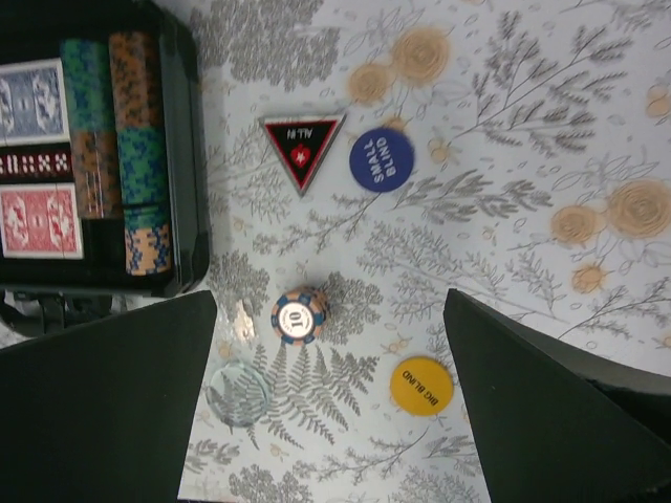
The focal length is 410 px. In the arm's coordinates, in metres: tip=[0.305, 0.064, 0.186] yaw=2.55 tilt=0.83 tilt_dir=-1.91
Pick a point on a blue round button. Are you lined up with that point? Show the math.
Blue round button: pixel (383, 154)
Where the gripper would land if it went straight down: (387, 255)
Offset right in the picture: about -0.002 m
Offset up in the picture: about 0.075 m
Picture right, in the arm's axes = (cos(yaw), sin(yaw)) = (cos(2.55), sin(2.55)) = (-0.830, 0.558)
Picture up, in the arm's axes = (-sin(yaw), cos(yaw)) = (-0.558, -0.830)
Move = offset right * picture right + offset up * picture up = -0.002 * (-0.830, 0.558) + 0.075 * (-0.558, -0.830) = (-0.040, -0.063) m
New position = tip + move = (0.305, 0.064) + (-0.040, -0.063) = (0.265, 0.001) m
Length of the move = sqrt((-0.040)^2 + (-0.063)^2) = 0.075 m
Lined up (within 0.02 m)? 0.075 >= 0.02, so no
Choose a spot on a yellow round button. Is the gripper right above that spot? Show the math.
Yellow round button: pixel (423, 388)
Where the gripper would land if it went straight down: (387, 255)
Offset right in the picture: about 0.028 m
Offset up in the picture: about -0.105 m
Picture right, in the arm's axes = (cos(yaw), sin(yaw)) = (cos(2.55), sin(2.55)) = (-0.830, 0.558)
Picture up, in the arm's axes = (-sin(yaw), cos(yaw)) = (-0.558, -0.830)
Move = offset right * picture right + offset up * picture up = 0.028 * (-0.830, 0.558) + (-0.105) * (-0.558, -0.830) = (0.035, 0.103) m
New position = tip + move = (0.305, 0.064) + (0.035, 0.103) = (0.340, 0.167) m
Length of the move = sqrt(0.035^2 + 0.103^2) = 0.109 m
Lined up (within 0.02 m)? 0.109 >= 0.02, so no
